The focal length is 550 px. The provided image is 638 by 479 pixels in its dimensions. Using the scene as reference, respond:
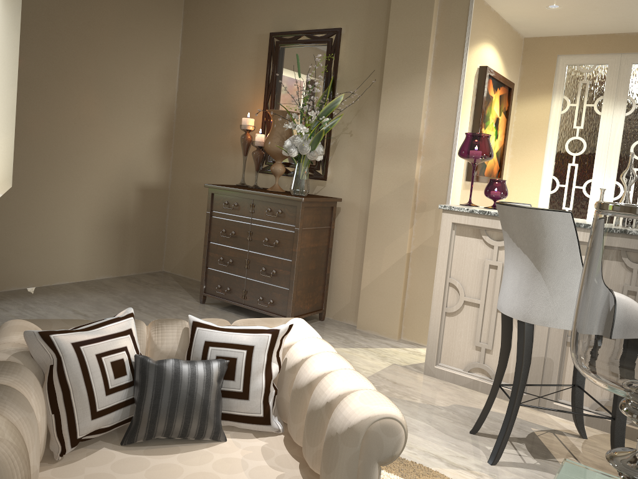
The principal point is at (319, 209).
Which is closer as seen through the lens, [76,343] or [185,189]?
[76,343]

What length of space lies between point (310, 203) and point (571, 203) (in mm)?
1883

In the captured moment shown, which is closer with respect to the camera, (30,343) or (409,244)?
(30,343)

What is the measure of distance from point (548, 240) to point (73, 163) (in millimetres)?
3199

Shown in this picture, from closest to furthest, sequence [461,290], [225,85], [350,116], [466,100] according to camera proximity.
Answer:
1. [461,290]
2. [466,100]
3. [350,116]
4. [225,85]

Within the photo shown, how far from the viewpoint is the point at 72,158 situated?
383 centimetres

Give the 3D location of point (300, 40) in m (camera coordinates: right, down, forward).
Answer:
(-0.12, -1.15, 3.75)

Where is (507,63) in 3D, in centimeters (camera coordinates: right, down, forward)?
(128, -99, 376)

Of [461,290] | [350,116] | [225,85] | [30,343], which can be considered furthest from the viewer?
[225,85]

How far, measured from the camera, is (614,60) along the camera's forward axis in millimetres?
3677

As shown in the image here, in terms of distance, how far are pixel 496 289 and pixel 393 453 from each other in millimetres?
1694

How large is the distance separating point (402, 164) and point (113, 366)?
2.37 meters

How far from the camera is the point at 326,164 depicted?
11.9 ft

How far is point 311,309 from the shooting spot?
11.4 ft

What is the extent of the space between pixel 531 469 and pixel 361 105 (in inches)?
89.5

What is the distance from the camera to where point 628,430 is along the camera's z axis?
2301 mm

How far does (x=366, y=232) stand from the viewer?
11.5 ft

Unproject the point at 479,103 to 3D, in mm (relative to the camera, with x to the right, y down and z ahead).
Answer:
(961, -639, 3306)

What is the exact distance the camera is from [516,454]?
6.81ft

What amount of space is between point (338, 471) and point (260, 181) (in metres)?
3.06

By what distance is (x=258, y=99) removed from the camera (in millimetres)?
4010

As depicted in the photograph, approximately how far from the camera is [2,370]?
1.07 metres

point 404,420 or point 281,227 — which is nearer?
point 404,420
